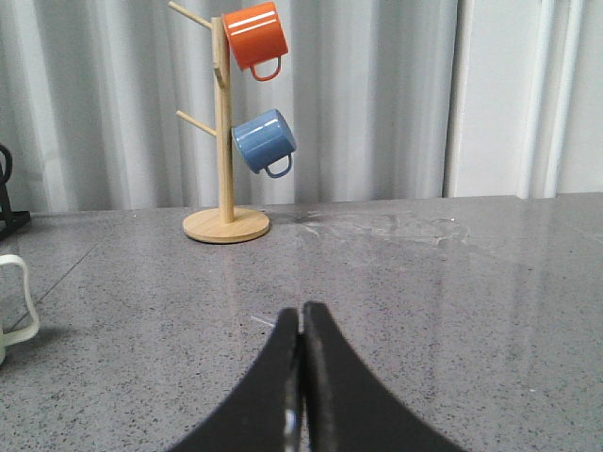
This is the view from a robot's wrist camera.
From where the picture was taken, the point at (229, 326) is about 42.0 cm away.
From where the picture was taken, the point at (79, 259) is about 58.5 cm away.
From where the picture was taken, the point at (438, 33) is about 73.1 cm away.
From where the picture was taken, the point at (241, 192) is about 80.7 cm away.
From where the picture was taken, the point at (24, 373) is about 36.1 cm away.
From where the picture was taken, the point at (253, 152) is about 59.5 cm away.
